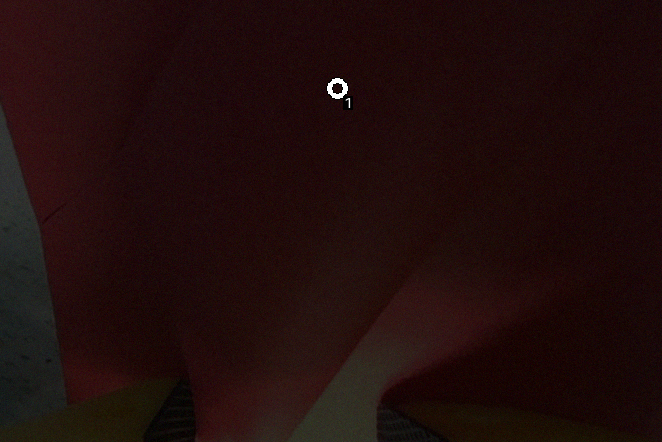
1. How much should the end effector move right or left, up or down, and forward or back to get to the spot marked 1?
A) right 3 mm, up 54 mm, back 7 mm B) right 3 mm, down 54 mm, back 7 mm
A)
